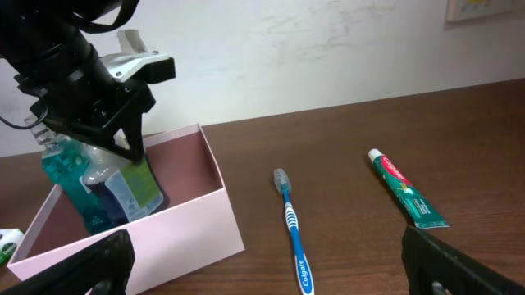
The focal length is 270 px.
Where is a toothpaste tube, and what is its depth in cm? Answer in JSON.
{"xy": [425, 216], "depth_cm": 28.4}
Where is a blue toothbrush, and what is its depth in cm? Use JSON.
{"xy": [283, 184], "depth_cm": 36.5}
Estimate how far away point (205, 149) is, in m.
0.385
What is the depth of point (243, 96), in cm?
60.6
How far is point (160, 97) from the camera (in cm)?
61.4
